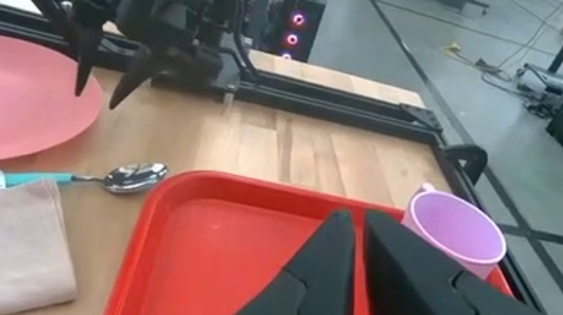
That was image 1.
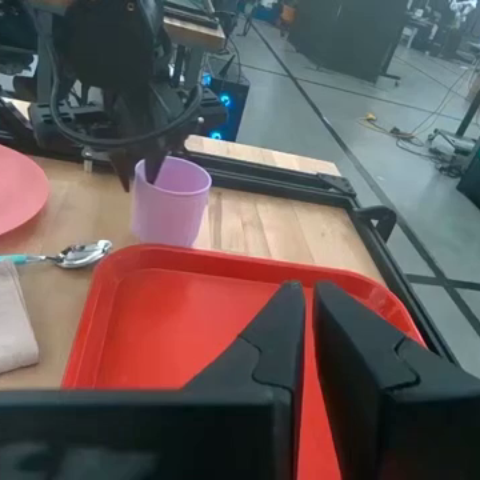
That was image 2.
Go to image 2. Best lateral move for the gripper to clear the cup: right.
